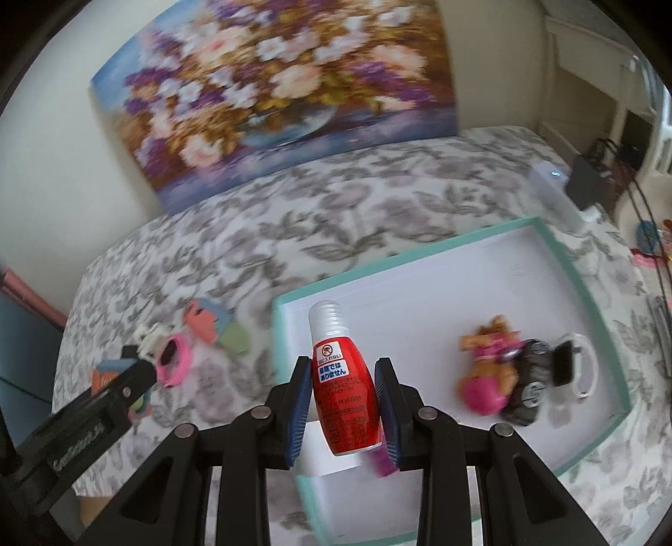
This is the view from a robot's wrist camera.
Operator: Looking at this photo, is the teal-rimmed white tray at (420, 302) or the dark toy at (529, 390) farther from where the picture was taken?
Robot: teal-rimmed white tray
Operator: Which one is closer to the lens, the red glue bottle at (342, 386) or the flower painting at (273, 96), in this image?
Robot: red glue bottle
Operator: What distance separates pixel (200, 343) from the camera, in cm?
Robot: 27.5
